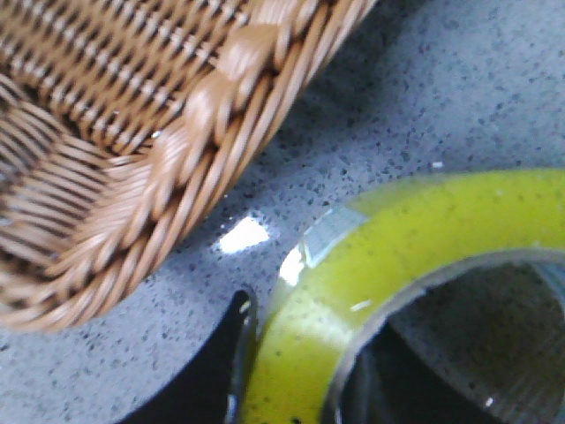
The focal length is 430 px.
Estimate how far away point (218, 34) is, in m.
0.16
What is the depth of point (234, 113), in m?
0.11
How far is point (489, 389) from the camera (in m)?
0.14
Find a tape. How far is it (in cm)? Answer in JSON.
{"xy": [417, 229], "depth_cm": 7.2}
